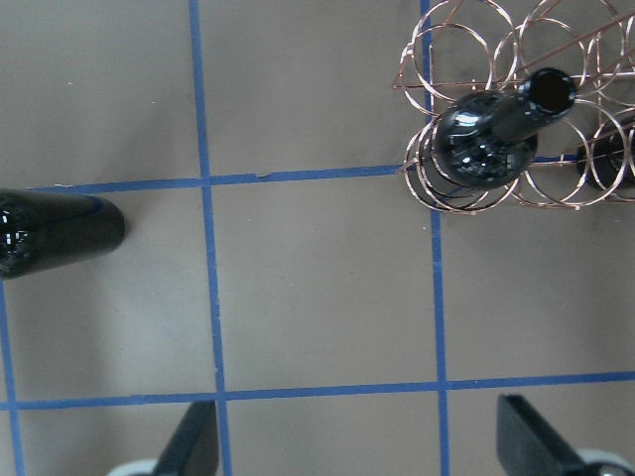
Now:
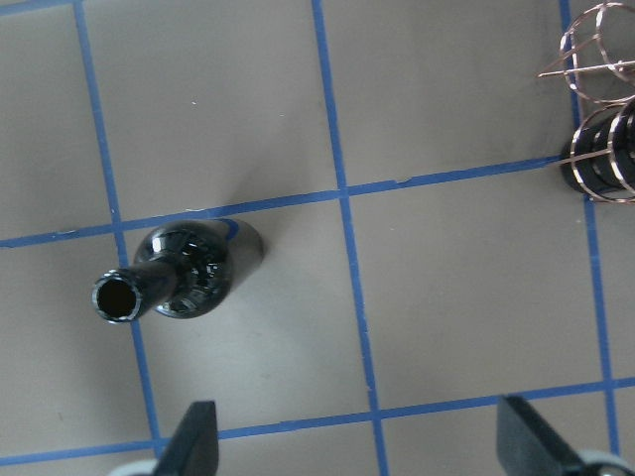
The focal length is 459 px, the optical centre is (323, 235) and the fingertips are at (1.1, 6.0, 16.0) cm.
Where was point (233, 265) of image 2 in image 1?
[53, 235]
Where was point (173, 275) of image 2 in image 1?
out of view
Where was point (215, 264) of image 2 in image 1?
[26, 232]
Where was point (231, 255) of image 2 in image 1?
[64, 228]
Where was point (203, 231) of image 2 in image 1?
[23, 201]
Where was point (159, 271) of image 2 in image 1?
out of view
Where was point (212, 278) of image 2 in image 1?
[21, 243]
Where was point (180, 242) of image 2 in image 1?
out of view
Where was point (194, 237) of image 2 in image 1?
[12, 206]
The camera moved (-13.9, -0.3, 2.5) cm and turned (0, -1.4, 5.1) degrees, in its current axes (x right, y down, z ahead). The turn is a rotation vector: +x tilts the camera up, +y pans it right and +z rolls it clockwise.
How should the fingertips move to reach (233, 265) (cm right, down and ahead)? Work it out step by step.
Match in image 1: (53, 235)
Lens distortion: small
With the camera's turn undone = (53, 235) rotated by (0, 1.4, -5.1) degrees = (69, 258)
Parallax in x = 69 - 233 = -164 px
Pixels from centre = 69 - 323 = -254 px
Depth = (focal length * move right - pixels from centre * move ahead) / parallax = (459 * (-13.9) - (-254) * 2.5) / (-164) = (-6380.1 - (-635)) / (-164) = -5745.1 / (-164) = 35.0 cm
Right of the camera = (x - centre x) * depth / focal length = (233 - 323) * 35.0 / 459 = -6.9 cm
Down from the camera = (y - centre y) * depth / focal length = (265 - 235) * 35.0 / 459 = 2.3 cm
From the fingertips = (right, down, depth) - fingertips = (-6.9, 2.3, 35.0) - (1.1, 6.0, 16.0) = (-8.0, -3.7, 19.0) cm
If I closed now, would that point be between the fingertips? no
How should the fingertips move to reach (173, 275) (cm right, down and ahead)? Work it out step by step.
Match in image 1: out of view, so can't triangulate
Estimated depth ≈ 28.5 cm
Right of the camera = (x - centre x) * depth / focal length = (173 - 323) * 28.5 / 459 = -9.3 cm
Down from the camera = (y - centre y) * depth / focal length = (275 - 235) * 28.5 / 459 = 2.5 cm
From the fingertips = (right, down, depth) - fingertips = (-9.3, 2.5, 28.5) - (1.1, 6.0, 16.0) = (-10.4, -3.5, 12.5) cm
If I closed now, would that point be between the fingertips? no
